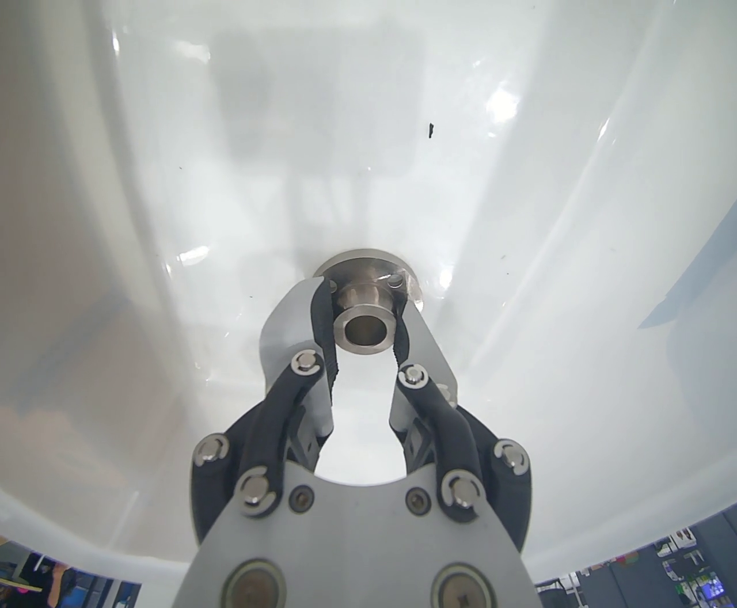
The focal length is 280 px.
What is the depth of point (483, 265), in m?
0.127
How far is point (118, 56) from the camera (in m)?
0.078
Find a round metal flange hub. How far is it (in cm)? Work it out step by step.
Position in the image: (367, 279)
Endpoints: (357, 250), (388, 347)
Span in the image = sqrt((388 - 357)**2 + (347 - 250)**2) = 102 px
Actual span ~ 4.7 cm
Distance from the camera = focal length * actual span / span in the image = 280 * 4.7 / 102 = 12.9 cm
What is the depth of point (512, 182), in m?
0.105
